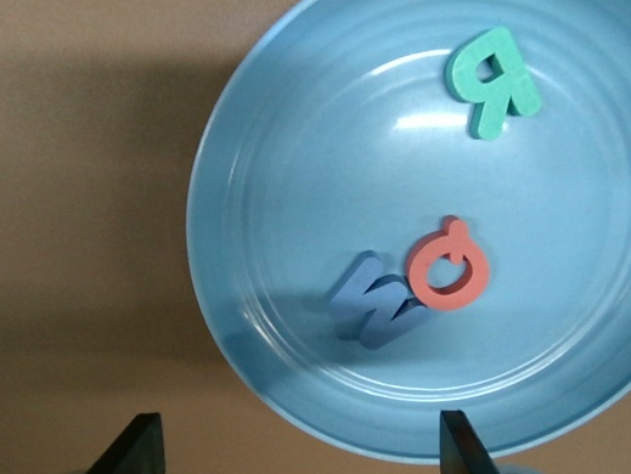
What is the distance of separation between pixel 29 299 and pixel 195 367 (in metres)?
0.075

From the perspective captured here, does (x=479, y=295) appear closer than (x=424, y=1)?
No

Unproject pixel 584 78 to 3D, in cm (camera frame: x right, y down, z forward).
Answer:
(9.8, -5.8, 16.8)

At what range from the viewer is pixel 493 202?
18.4cm

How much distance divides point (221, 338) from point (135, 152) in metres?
0.079

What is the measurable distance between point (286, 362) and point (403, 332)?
0.166ft

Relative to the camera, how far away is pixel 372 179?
0.596ft

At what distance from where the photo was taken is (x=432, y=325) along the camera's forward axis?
0.653 ft

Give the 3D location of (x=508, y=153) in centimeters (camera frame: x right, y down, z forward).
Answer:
(7.5, -3.2, 17.9)

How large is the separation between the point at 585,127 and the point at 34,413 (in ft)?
0.877

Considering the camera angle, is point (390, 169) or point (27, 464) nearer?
point (390, 169)

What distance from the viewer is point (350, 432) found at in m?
0.198

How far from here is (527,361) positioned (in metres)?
0.202

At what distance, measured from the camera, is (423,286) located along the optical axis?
18.8 cm

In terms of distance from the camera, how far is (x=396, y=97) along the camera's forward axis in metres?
0.173

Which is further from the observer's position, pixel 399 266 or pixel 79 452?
pixel 79 452

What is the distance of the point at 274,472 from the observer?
0.753 ft

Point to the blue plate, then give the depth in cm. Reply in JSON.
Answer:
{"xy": [270, 171], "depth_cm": 17.8}
